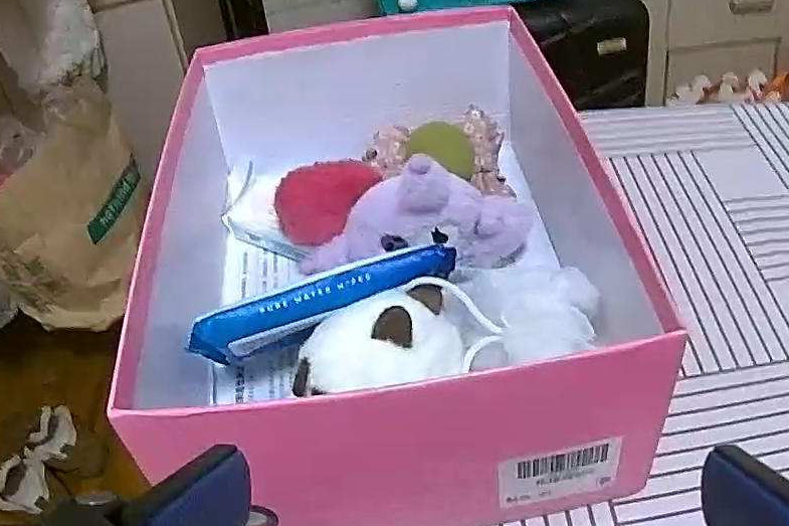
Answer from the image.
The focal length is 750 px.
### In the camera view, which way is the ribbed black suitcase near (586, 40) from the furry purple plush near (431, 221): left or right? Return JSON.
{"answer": "right"}

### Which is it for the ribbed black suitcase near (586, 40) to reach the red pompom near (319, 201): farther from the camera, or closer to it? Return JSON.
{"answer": "closer"}

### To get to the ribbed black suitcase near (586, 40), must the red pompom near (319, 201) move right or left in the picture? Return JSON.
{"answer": "right"}

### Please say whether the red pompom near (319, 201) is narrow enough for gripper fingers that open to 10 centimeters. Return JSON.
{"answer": true}

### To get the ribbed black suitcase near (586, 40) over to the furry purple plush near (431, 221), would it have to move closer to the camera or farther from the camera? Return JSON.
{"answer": "closer"}

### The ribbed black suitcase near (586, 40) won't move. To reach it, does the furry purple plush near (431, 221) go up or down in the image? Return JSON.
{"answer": "up"}

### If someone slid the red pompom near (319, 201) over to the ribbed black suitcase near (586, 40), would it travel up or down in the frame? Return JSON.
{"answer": "up"}

